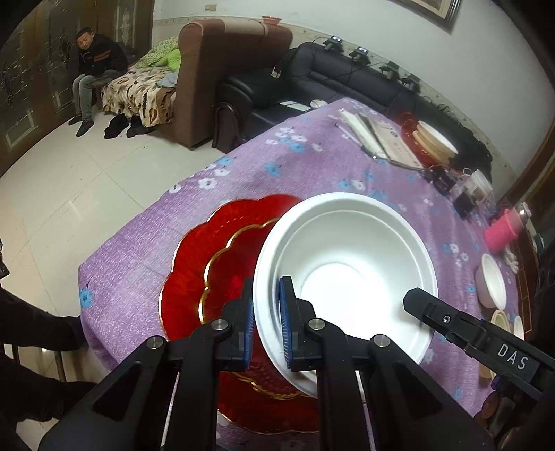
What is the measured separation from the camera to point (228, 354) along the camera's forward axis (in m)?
0.065

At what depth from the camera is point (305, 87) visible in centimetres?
125.9

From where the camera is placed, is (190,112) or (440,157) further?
(190,112)

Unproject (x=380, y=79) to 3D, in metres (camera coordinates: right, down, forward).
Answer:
(0.792, -1.038, 1.074)

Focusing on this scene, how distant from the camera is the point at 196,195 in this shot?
0.229m

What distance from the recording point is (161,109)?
1.186 m

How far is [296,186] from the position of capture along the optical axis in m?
0.281

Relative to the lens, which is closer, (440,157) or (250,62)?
(440,157)

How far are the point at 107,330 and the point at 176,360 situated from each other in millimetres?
126

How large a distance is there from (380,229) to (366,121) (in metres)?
0.448

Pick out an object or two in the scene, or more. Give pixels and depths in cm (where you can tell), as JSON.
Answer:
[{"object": "pink bottle", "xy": [503, 232]}, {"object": "large white bowl", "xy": [347, 264], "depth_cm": 16.0}]

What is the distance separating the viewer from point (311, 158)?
32.4cm

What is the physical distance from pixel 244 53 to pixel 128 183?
1.123 metres

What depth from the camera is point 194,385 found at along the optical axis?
4.8 cm

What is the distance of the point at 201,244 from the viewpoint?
16.3 cm

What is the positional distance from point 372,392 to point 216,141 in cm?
159.5

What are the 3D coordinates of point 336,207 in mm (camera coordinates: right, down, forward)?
(49, -14, 144)
